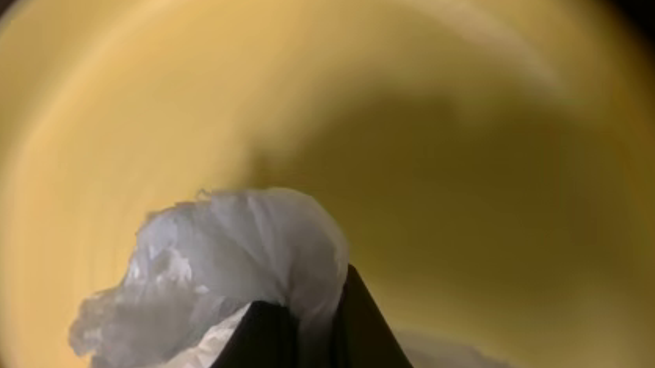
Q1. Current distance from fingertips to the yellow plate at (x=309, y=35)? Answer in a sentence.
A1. The Euclidean distance from the gripper fingertips to the yellow plate at (x=309, y=35) is 6.3 cm.

